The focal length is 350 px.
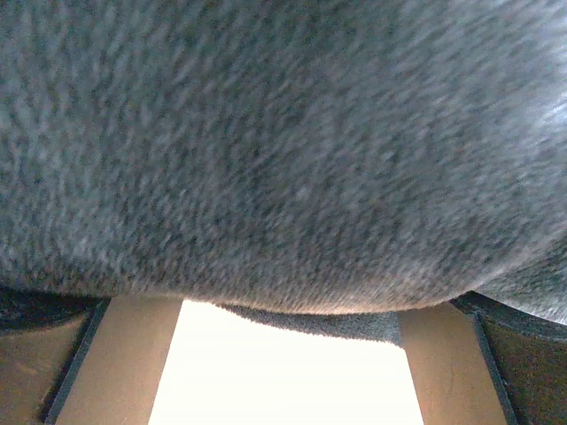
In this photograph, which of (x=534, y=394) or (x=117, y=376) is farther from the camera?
(x=117, y=376)

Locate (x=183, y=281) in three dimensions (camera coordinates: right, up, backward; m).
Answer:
(-0.026, -0.016, -0.087)

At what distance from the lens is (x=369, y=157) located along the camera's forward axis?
7.2 centimetres

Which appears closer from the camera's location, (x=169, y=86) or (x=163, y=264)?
(x=169, y=86)

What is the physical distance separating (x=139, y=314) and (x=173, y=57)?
0.07 metres

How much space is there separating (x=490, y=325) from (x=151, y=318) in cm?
9.7

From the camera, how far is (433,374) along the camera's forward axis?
10.3cm

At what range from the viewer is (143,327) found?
10.6 cm

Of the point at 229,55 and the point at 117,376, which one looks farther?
the point at 117,376

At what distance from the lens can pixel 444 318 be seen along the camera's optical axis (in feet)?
0.32

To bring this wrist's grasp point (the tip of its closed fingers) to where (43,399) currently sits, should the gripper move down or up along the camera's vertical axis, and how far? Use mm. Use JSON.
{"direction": "down", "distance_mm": 18}

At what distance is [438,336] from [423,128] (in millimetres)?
63

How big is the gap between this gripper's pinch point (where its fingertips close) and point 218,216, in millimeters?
74

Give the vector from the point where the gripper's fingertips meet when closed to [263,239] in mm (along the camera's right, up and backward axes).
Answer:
(-5, 13, 68)

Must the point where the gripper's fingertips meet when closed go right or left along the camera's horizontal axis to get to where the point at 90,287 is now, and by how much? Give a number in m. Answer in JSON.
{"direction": "left", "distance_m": 0.049}

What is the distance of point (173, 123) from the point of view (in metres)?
0.07

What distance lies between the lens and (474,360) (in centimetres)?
8.1

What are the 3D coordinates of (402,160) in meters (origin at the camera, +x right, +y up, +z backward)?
(0.024, 0.011, -0.072)

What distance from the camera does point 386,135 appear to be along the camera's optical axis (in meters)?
0.07

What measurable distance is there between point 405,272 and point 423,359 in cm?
4.3

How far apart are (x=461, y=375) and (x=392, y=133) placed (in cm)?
6.4

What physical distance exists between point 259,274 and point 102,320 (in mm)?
39

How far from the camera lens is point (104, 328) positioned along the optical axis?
0.08m

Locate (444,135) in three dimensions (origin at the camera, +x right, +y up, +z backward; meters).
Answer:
(0.032, 0.016, -0.070)

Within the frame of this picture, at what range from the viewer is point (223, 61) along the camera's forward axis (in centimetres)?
6.2
